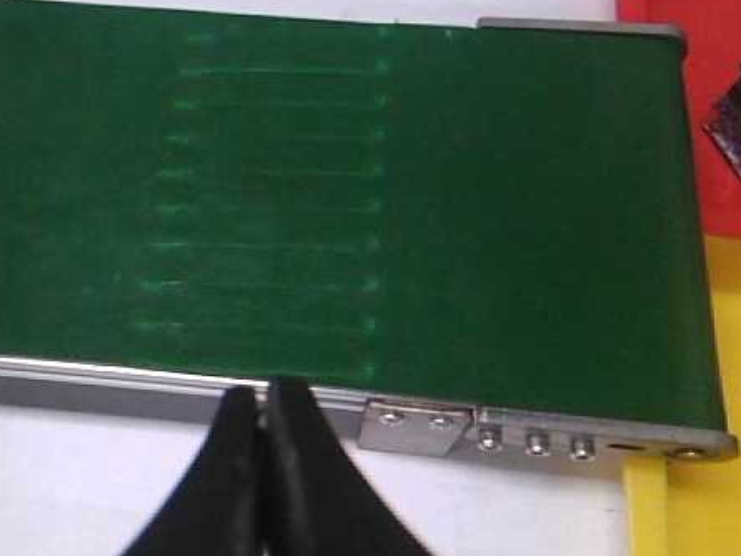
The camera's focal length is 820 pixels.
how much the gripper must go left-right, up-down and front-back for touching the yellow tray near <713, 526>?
Right 16.1 centimetres, then down 14.0 centimetres, then forward 14.8 centimetres

